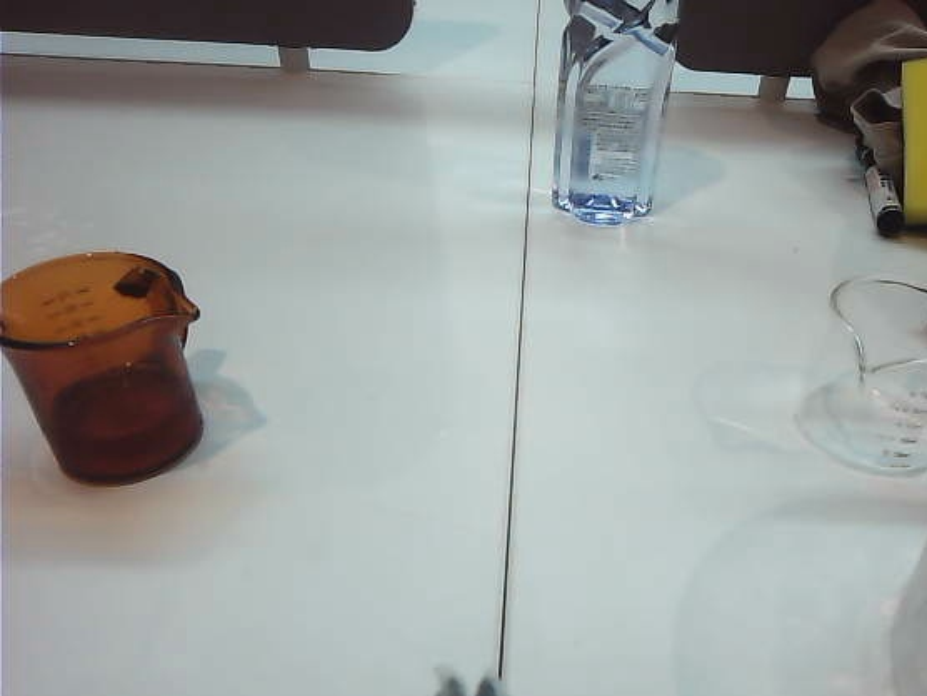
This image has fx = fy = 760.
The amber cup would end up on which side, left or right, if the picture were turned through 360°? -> left
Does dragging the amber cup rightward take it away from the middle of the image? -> no
